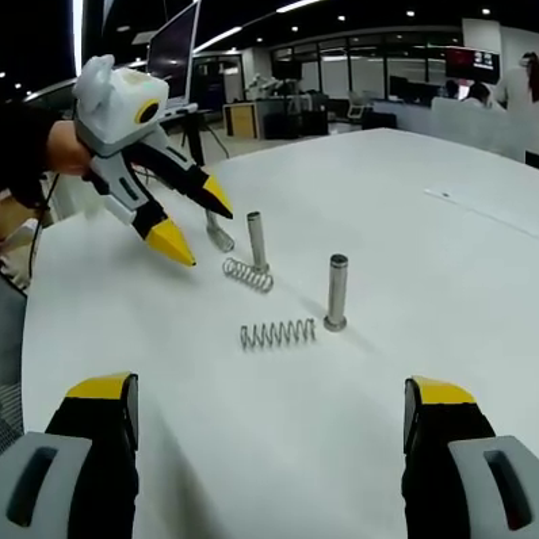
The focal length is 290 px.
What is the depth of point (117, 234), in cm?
38.2
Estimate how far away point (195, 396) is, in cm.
16.3
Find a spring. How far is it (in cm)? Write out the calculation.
Position in the image: (264, 335)
Opposite edges: (240, 338), (314, 330)
Size in the image = √((314 − 240)² + (338 − 330)²) = 74 px
True size ≈ 5.4 cm
Depth = focal length × true size / size in the image = 290 × 5.4 / 74 = 21.2 cm
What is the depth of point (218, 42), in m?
5.037
